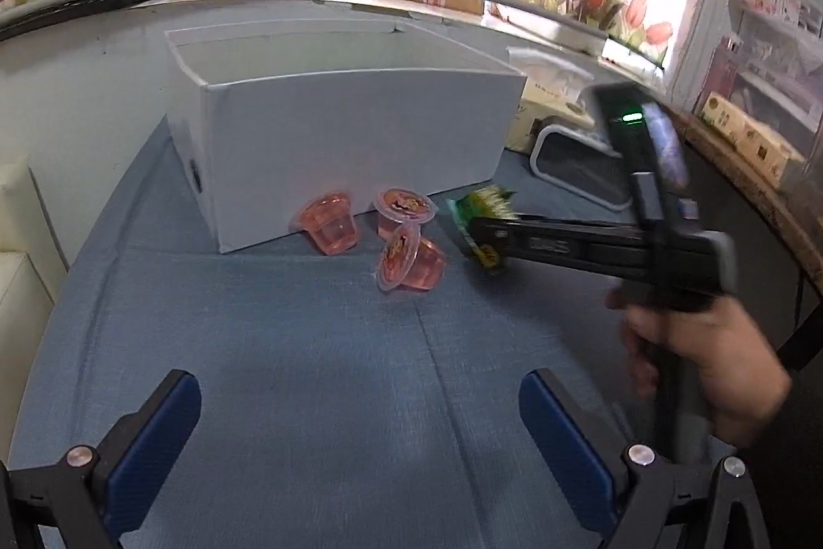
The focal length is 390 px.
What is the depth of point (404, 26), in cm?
41.9
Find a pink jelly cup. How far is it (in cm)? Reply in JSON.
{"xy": [409, 260], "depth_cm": 24.1}
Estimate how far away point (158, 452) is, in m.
0.078
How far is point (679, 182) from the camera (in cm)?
15.0
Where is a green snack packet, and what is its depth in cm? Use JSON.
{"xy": [487, 201], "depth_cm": 27.4}
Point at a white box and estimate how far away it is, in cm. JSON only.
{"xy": [280, 113], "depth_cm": 21.1}
